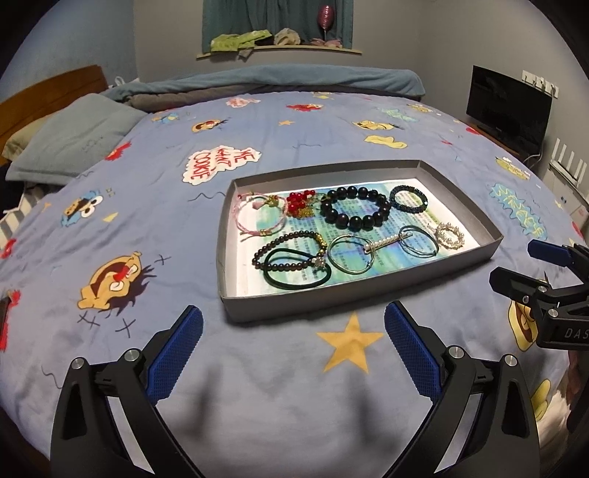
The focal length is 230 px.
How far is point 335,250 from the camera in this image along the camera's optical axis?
22.6cm

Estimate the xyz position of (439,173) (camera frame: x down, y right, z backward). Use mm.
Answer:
(-103, 214, -274)

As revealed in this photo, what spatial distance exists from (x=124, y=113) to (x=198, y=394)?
1.178 metres

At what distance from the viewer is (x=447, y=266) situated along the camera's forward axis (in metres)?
0.173

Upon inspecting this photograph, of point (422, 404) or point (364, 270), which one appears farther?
point (364, 270)

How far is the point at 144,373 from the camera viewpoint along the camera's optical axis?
0.176 feet

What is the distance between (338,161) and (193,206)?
25.1 cm

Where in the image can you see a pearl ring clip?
[449, 235]

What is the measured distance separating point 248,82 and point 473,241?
3.762 ft

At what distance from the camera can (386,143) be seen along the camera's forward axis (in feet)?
1.449

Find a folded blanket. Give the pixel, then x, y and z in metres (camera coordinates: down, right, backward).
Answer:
(295,81), at (-0.825, 0.003, -0.943)

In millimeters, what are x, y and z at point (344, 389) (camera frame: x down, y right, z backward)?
(110, 38, -141)

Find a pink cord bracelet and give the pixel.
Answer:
(260,213)

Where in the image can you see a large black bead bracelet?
[355,208]

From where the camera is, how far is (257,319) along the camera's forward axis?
174 mm

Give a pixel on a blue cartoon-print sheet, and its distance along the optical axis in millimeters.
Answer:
[110,206], 307 millimeters

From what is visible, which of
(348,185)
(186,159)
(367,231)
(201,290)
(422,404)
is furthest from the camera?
(186,159)

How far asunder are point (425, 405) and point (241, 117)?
77.1cm

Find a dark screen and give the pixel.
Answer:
(508, 107)

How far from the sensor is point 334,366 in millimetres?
152

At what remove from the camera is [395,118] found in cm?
62.6

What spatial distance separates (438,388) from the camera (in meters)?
0.051

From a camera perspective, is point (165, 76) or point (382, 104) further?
point (165, 76)
